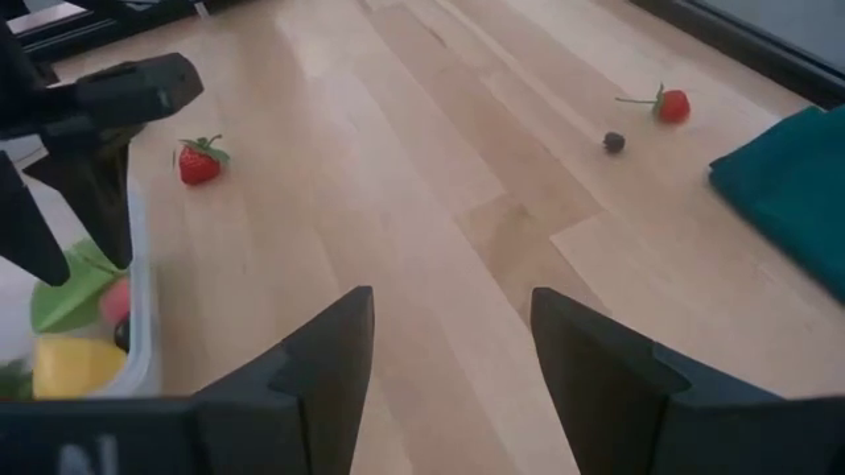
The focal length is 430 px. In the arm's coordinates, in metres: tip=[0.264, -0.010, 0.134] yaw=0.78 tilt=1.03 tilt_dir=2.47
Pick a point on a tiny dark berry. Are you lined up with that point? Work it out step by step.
Tiny dark berry: pixel (614, 140)
Going straight down, the gripper lands at: (490, 440)
Offset right in the image ≈ 0.113 m
Offset up in the image ≈ 0.204 m
Image right, in the arm's axes = (cos(yaw), sin(yaw)) = (cos(0.78), sin(0.78)) = (0.711, 0.703)
Image up, in the arm's axes = (-sin(yaw), cos(yaw)) = (-0.703, 0.711)
Move = offset right × image right + offset up × image up = 0.113 × (0.711, 0.703) + 0.204 × (-0.703, 0.711) = (-0.063, 0.224) m
Goal = tip + move = (0.264, -0.010) + (-0.063, 0.224) = (0.201, 0.214) m
Length of the move = √((-0.063)² + 0.224²) = 0.233 m
Lined up (within 0.02 m)? 0.233 ≥ 0.02, so no
